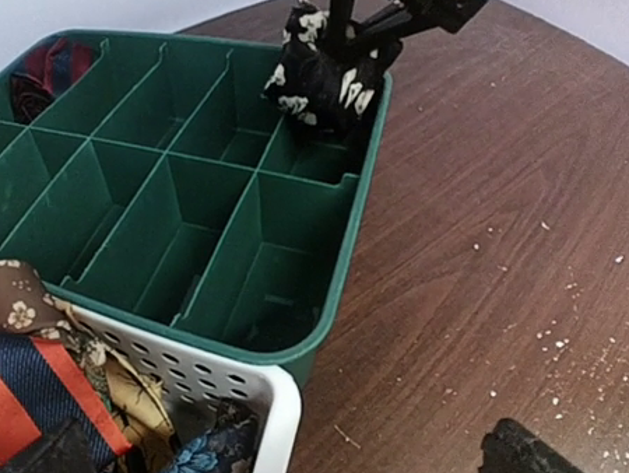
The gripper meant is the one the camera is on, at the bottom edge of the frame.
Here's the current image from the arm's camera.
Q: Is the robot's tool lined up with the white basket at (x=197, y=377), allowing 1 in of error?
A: No
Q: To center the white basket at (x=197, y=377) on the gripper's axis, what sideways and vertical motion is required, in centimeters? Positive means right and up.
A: [-3.9, -5.9]
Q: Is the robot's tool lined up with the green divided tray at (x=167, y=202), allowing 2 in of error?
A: No
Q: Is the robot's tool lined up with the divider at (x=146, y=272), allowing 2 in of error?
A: No
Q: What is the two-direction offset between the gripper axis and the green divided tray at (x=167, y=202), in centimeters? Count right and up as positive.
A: [-7.8, -3.2]
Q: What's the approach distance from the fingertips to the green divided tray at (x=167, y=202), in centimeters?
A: 20.8
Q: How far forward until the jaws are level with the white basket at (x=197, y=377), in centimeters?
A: 8.2
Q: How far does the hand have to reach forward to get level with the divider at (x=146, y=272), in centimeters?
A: 18.0
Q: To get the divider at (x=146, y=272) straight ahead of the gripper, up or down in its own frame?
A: down
